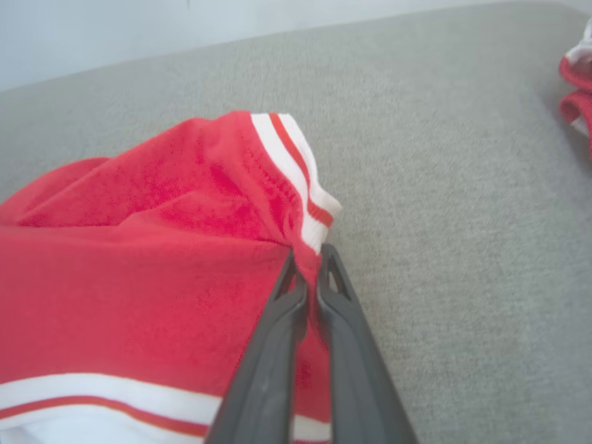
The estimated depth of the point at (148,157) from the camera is 17 centimeters.
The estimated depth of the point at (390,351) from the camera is 14 centimeters.
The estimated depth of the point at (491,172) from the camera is 18 centimeters.
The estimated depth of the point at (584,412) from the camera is 11 centimeters.
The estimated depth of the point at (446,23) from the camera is 30 centimeters.
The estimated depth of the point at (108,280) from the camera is 15 centimeters.
